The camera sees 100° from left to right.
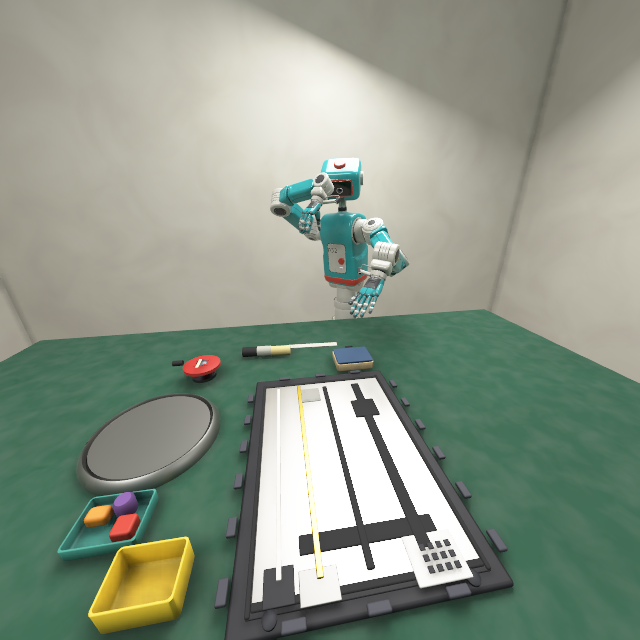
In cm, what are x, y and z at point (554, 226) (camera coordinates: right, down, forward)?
(154.9, -61.8, 175.3)

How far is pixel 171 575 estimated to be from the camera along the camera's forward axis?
0.315 meters

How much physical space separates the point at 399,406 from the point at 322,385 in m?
0.180

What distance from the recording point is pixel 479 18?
155.7cm

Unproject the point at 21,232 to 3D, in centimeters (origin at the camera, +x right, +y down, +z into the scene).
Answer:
(-183.7, -53.8, 163.3)

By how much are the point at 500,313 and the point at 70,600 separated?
2681 mm

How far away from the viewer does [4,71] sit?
4.471 ft

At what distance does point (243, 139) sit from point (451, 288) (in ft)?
6.113

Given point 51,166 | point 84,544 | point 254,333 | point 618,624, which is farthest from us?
point 51,166

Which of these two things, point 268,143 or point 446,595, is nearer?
point 446,595

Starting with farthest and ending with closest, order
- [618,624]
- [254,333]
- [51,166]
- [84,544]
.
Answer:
[51,166], [254,333], [84,544], [618,624]

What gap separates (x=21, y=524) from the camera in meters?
0.373

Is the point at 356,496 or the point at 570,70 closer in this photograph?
the point at 356,496

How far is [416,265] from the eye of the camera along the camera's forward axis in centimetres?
208.3

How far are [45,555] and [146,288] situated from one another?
1827mm

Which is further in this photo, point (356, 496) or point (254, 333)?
point (254, 333)

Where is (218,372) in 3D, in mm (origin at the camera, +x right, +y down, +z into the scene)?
(-274, 142, 717)

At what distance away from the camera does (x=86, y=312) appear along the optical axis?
1.864 meters

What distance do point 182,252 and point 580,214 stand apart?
99.14 inches

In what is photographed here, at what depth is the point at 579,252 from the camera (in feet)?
5.304

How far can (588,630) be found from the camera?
271mm

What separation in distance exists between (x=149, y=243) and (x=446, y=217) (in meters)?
2.096

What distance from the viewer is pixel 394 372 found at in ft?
2.309
